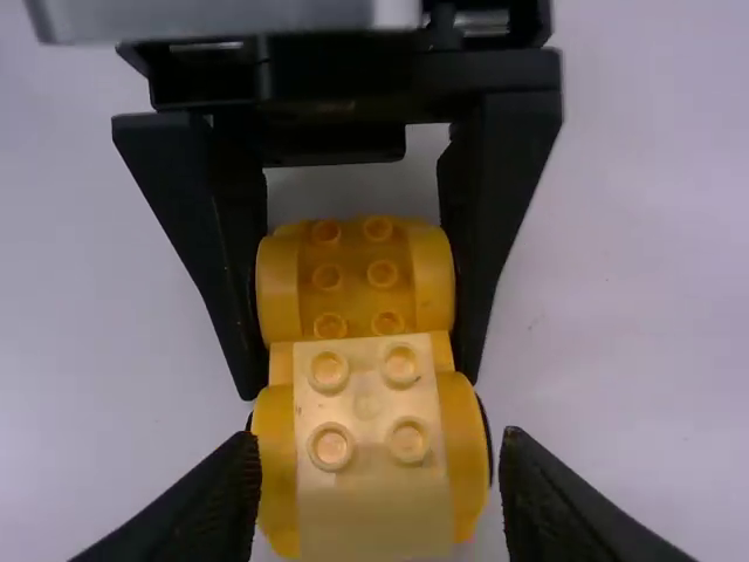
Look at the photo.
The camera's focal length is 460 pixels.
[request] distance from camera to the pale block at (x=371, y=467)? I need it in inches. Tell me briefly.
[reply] The pale block at (x=371, y=467) appears at a camera distance of 3.8 inches.
